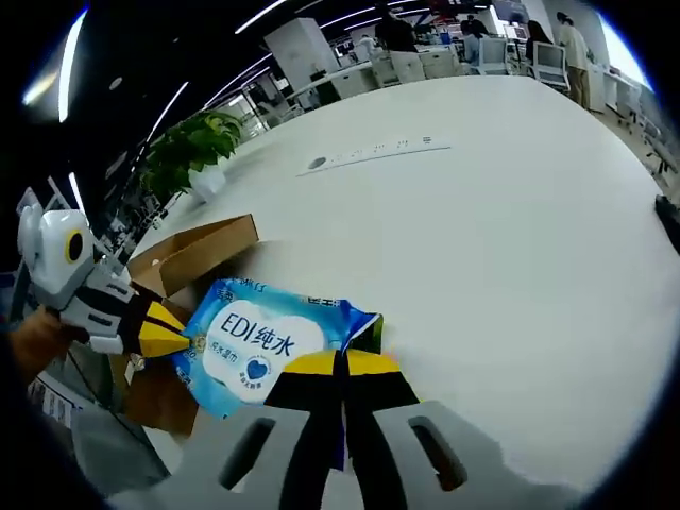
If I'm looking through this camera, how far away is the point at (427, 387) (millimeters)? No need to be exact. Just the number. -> 124
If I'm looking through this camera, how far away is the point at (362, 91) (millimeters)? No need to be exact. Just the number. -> 2361
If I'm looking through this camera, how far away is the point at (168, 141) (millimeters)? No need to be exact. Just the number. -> 436
